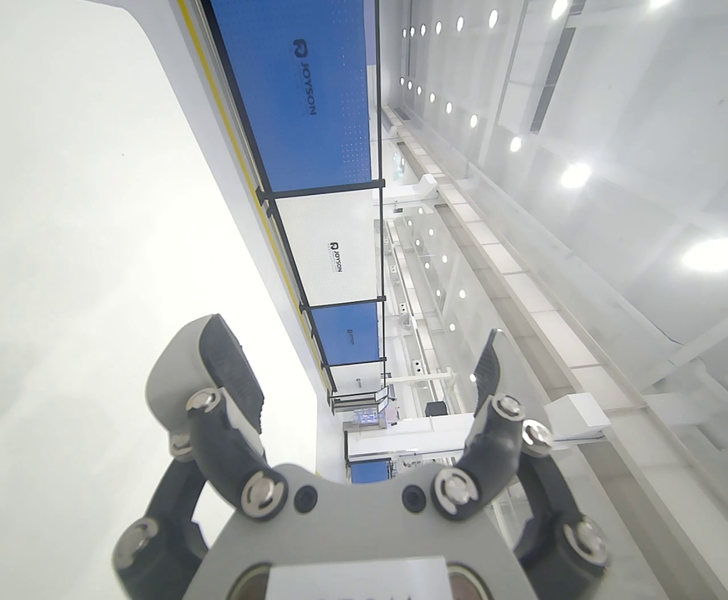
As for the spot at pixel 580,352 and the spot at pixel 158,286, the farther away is the spot at pixel 580,352.
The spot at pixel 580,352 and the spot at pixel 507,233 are 2.35 m apart.
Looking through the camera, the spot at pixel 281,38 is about 1.38 m away.
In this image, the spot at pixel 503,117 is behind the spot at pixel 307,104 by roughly 2.57 m.
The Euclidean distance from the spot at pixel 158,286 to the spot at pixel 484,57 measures 6.24 m.
